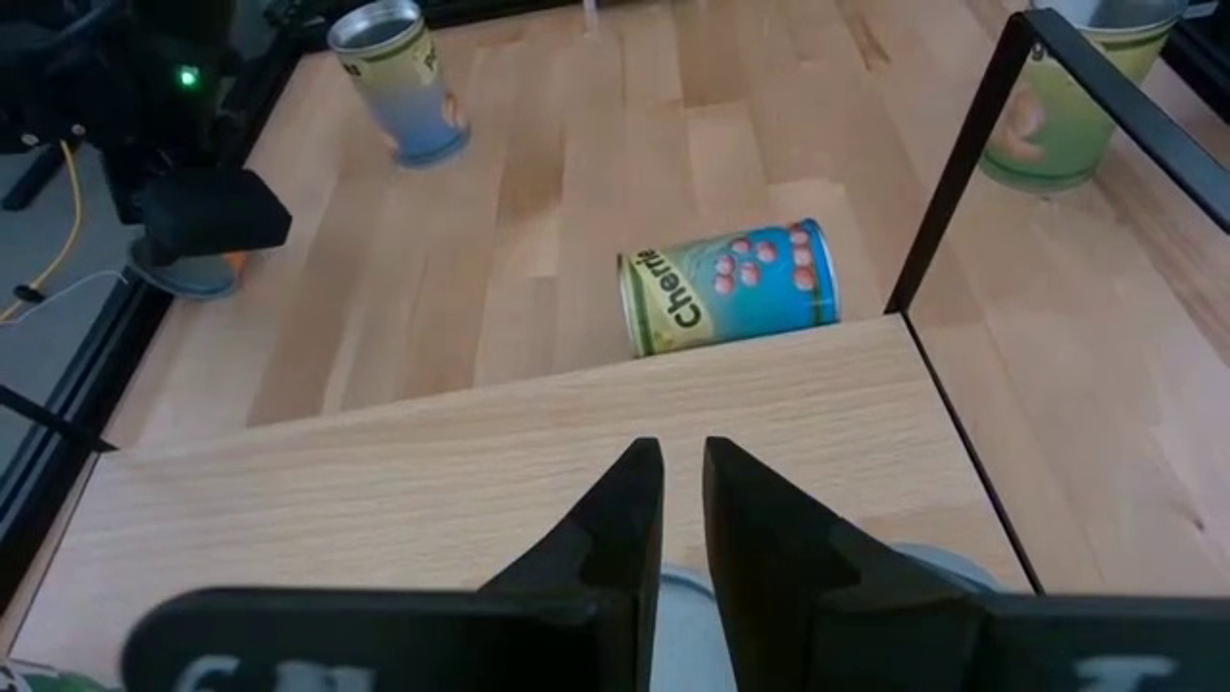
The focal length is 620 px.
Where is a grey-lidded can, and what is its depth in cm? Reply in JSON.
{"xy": [381, 45], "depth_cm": 41.3}
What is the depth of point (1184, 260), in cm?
32.7
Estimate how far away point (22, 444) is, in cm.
35.9
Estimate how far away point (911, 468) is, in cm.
24.2
